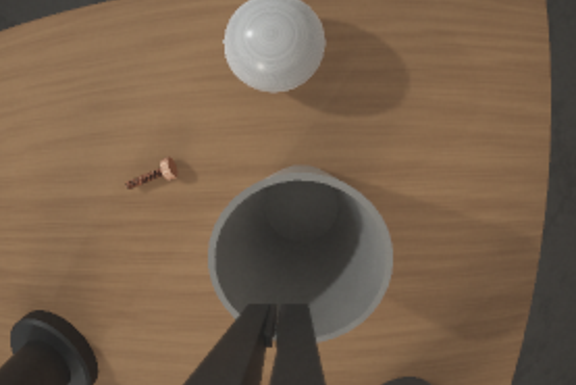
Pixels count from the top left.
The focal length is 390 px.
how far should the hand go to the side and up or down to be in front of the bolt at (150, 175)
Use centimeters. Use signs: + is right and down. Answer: [-9.7, -2.0]
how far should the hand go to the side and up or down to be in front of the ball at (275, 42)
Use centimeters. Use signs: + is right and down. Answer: [-0.9, -9.2]
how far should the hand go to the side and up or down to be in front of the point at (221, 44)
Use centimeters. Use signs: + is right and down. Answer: [-4.9, -10.4]
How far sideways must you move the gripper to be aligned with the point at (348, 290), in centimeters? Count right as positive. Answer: 2.7
